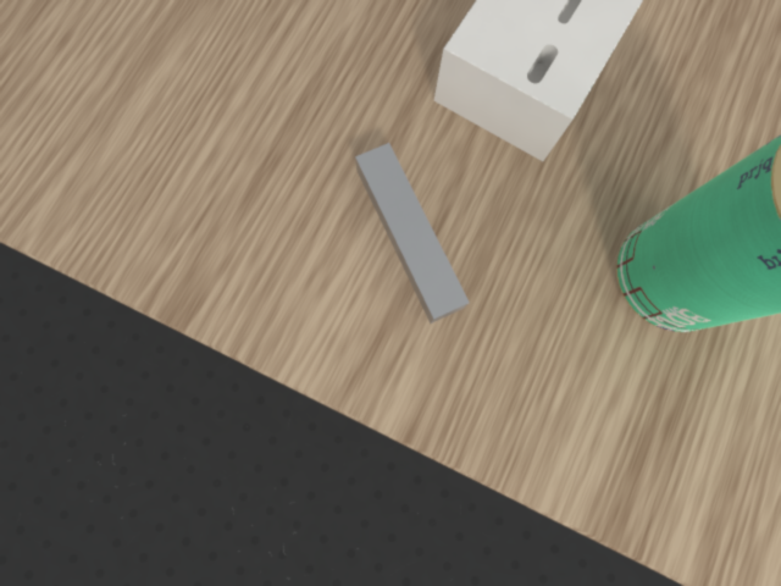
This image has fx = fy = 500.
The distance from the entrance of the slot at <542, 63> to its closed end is 15 millimeters.
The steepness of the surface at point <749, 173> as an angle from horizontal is 89°.
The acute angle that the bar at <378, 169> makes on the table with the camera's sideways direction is 65°.
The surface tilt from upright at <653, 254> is 0°.
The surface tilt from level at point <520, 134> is 90°.
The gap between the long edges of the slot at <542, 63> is 8 millimeters.
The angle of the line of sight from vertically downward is 12°.
